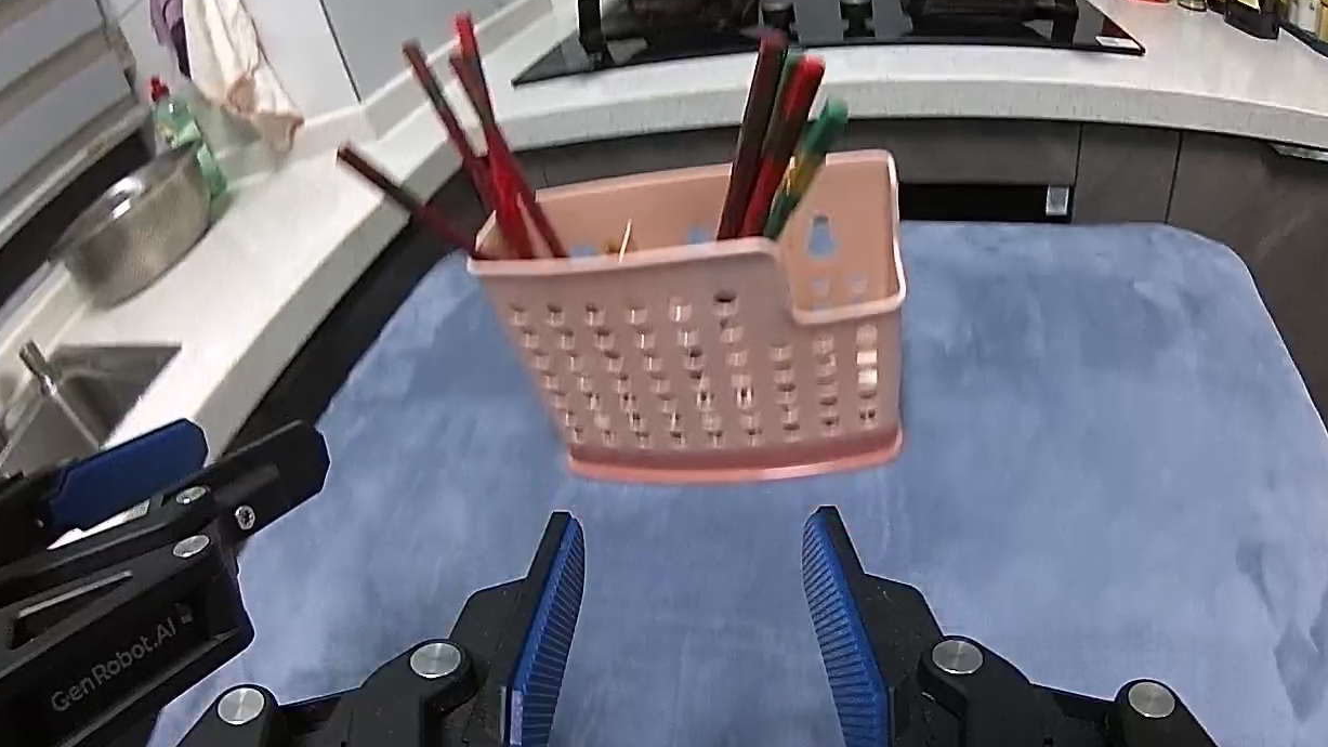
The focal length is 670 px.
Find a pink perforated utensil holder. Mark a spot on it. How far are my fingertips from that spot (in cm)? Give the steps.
Where the fingertips would meet: at (697, 551), depth ~ 12.9 cm
Pink perforated utensil holder: at (738, 358), depth ~ 29.3 cm
Forward = object depth - fingertip depth = 29.3 - 12.9 = 16.4 cm
Right of the fingertips ~ 1.9 cm
Down from the fingertips ~ -4.0 cm
Straight-line distance = sqrt(forward**2 + right**2 + down**2) = sqrt(16.4**2 + 1.9**2 + (-4.0)**2) = 17.0 cm
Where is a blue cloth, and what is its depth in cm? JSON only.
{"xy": [1117, 496], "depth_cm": 28.6}
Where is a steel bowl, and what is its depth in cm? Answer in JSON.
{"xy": [155, 212], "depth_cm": 59.7}
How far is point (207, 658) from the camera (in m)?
0.083
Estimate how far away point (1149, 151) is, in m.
0.549
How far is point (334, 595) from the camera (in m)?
0.340
